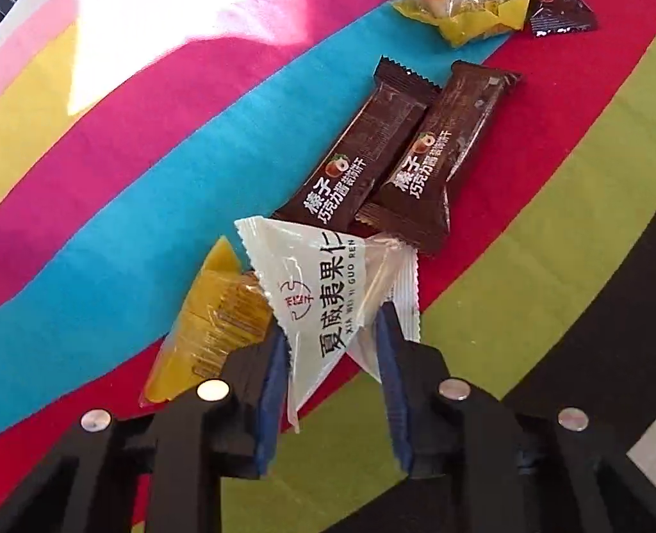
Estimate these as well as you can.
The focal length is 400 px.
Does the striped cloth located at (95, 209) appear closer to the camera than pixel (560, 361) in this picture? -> No
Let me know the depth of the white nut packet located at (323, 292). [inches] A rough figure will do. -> Estimated at 5 inches.
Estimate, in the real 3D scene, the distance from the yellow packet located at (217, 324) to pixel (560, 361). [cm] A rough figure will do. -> I get 11 centimeters.
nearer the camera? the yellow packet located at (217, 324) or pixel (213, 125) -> The yellow packet located at (217, 324) is the nearer one.
